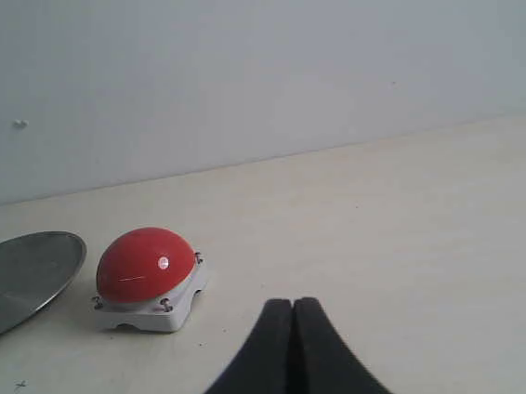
### Would the gripper have to move left or right to meet the red button?
That's left.

### Along the gripper's pointing direction, would the red button lie beyond a 20 inches advance?
No

